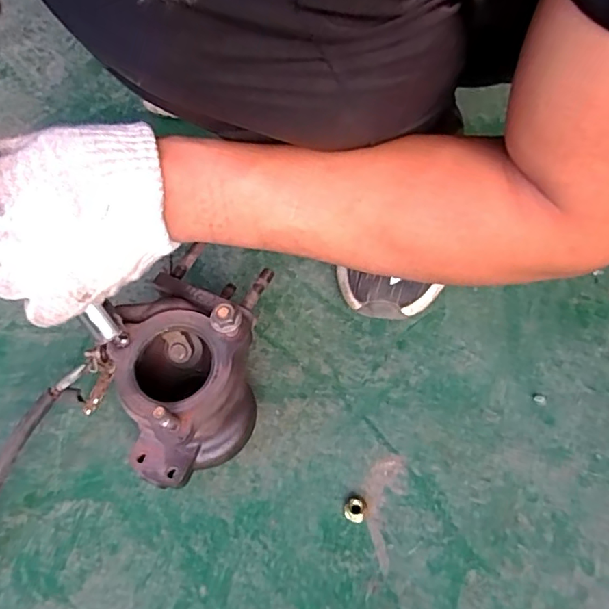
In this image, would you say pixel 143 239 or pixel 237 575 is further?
pixel 237 575

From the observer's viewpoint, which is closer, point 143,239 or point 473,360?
point 143,239

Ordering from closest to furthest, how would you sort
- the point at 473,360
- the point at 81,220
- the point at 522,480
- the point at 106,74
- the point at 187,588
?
the point at 81,220 → the point at 187,588 → the point at 522,480 → the point at 473,360 → the point at 106,74

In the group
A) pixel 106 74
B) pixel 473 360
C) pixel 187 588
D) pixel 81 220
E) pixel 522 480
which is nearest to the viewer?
pixel 81 220

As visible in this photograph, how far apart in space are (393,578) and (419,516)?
0.153 feet

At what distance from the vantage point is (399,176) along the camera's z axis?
11.35 inches

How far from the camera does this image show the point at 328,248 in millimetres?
310

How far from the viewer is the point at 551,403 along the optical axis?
434 mm

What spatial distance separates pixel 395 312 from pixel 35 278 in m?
0.286

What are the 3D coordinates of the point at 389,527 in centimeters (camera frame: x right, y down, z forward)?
(6.2, 16.3, 38.3)

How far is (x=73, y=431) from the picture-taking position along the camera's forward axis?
0.430m

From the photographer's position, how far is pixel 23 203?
0.934 feet

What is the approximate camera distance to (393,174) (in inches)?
11.39

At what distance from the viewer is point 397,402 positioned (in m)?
0.439

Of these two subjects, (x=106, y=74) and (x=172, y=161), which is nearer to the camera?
(x=172, y=161)

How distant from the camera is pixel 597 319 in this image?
481 mm

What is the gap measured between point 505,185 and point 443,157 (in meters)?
0.036

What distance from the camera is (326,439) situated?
42.2 cm

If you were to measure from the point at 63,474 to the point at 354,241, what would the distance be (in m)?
0.294

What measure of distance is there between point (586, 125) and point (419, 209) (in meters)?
0.086

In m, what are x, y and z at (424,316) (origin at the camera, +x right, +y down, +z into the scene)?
(0.112, 0.011, 0.489)

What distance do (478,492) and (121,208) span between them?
1.053 ft

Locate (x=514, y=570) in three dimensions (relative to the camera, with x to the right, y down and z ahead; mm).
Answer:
(145, 183, 362)
